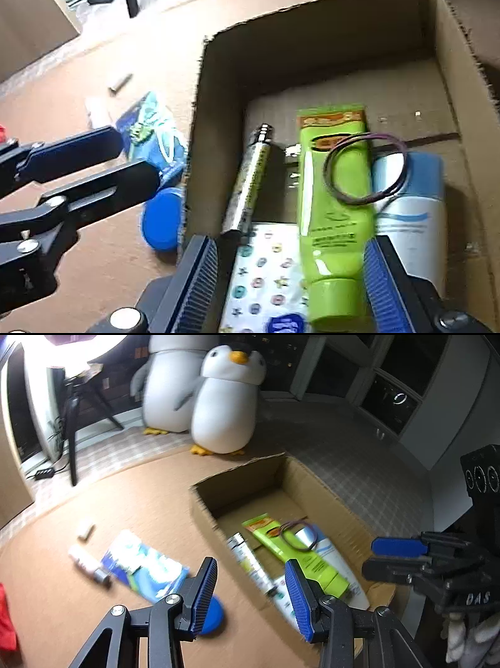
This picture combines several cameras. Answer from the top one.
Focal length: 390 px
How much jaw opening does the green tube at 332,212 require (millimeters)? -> Around 44 mm across.
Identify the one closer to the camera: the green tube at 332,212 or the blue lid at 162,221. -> The green tube is closer.
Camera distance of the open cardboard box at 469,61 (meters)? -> About 0.201 m.
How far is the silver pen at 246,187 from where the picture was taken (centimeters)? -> Approximately 24.2 cm.
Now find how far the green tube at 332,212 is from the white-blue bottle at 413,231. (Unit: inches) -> 1.8 in
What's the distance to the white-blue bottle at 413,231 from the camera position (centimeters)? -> 19.1 cm or so.
